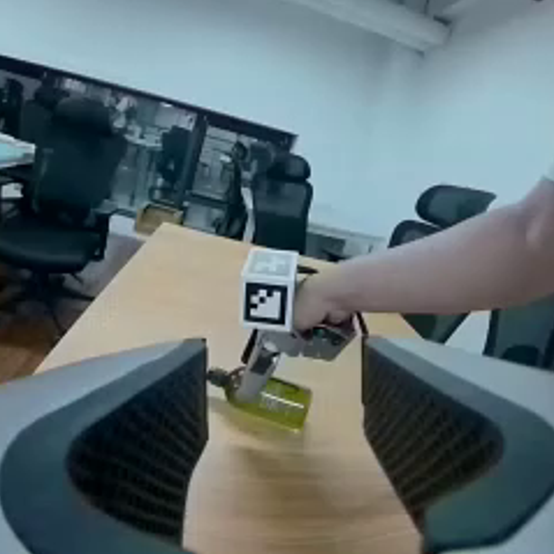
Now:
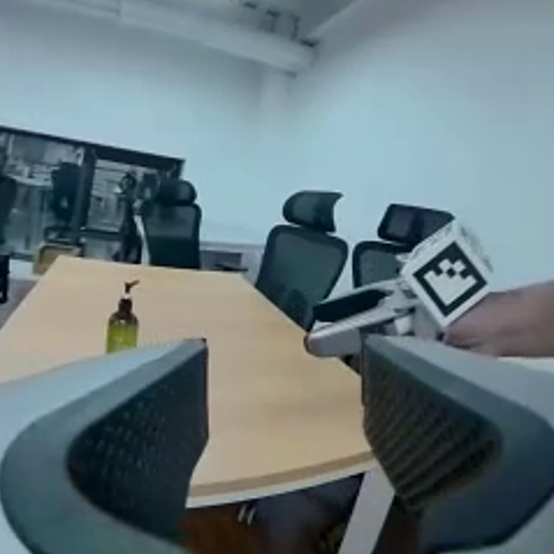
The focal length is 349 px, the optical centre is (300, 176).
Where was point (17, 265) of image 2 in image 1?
[120, 221]
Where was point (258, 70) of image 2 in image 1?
[386, 46]
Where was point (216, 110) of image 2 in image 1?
[336, 85]
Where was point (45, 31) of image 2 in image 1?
out of view
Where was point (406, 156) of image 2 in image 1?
[553, 161]
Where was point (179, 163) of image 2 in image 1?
[292, 138]
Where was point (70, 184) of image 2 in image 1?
[179, 147]
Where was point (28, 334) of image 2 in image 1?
[103, 318]
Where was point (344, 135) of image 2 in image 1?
[477, 127]
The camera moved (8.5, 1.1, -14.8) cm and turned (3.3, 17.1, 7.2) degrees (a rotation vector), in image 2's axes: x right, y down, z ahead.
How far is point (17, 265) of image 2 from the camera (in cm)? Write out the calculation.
In image 1: (120, 221)
Lens distortion: too large to triangulate
Depth ~ 222.9 cm
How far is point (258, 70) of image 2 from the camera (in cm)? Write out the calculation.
In image 1: (386, 46)
Lens distortion: too large to triangulate
Depth ~ 297.0 cm
